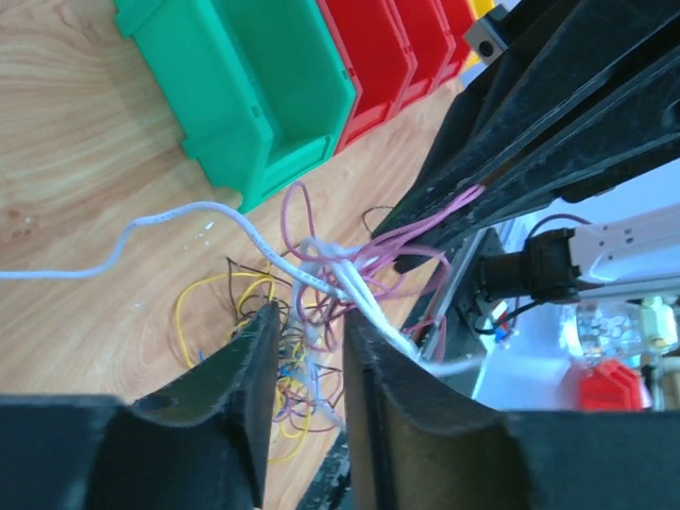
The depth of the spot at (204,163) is 32.8 centimeters.
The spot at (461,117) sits 16.5 centimeters from the camera.
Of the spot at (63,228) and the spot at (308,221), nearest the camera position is the spot at (63,228).
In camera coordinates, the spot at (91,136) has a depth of 27.4 centimeters.
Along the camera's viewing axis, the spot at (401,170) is 56.2 centimeters out.
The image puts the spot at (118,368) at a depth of 26.3 centimeters.
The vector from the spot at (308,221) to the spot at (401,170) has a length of 19.2 centimeters.
